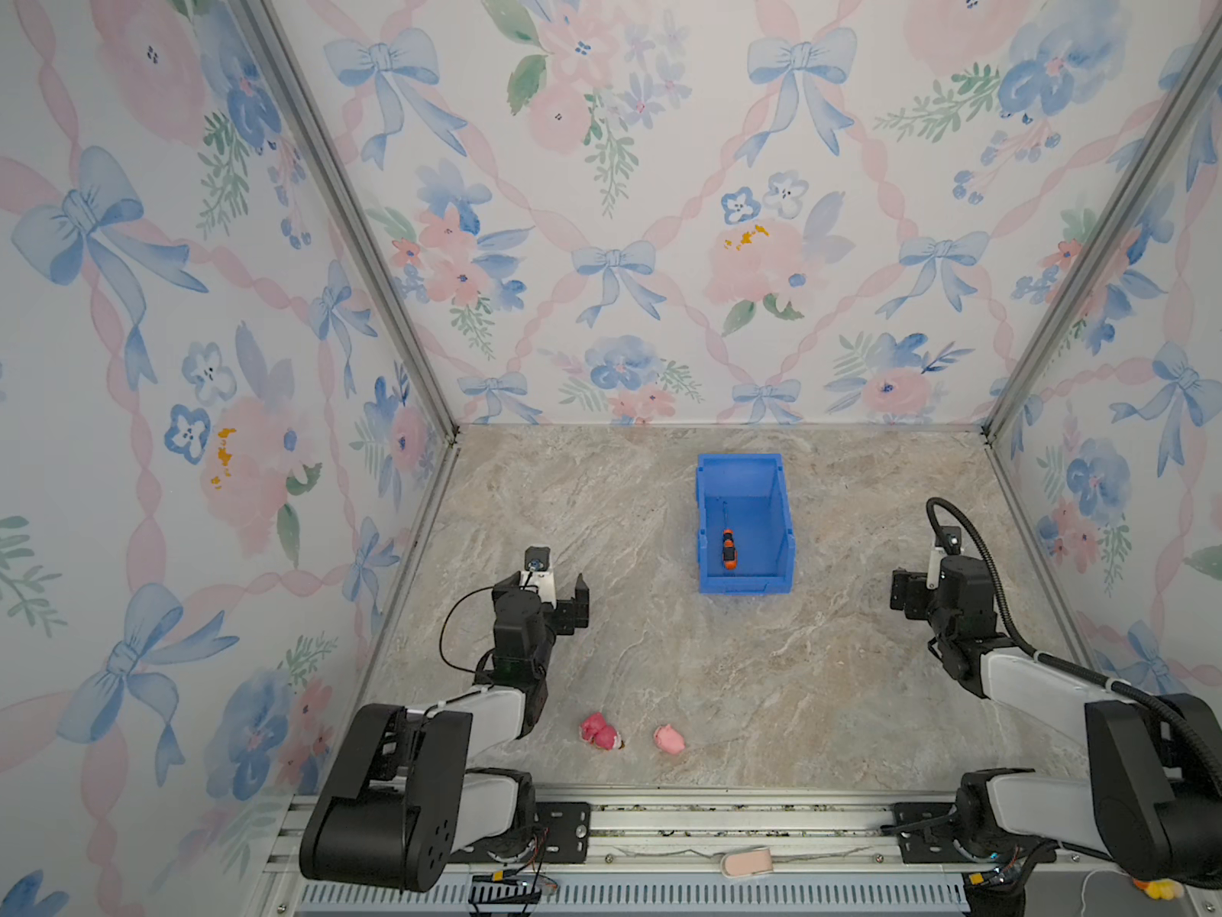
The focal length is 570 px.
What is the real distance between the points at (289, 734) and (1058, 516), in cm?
129.1
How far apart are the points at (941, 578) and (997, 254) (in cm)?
58.6
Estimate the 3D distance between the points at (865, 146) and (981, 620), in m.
0.686
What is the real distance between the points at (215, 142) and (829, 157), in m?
0.778
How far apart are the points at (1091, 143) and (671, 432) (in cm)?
82.8
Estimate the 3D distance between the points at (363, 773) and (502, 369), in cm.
85.3
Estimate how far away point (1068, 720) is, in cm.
52.2
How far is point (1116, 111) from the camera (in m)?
0.789
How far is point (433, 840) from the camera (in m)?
0.431
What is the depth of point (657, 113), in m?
0.811
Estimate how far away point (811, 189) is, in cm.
88.7
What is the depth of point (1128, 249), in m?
0.884
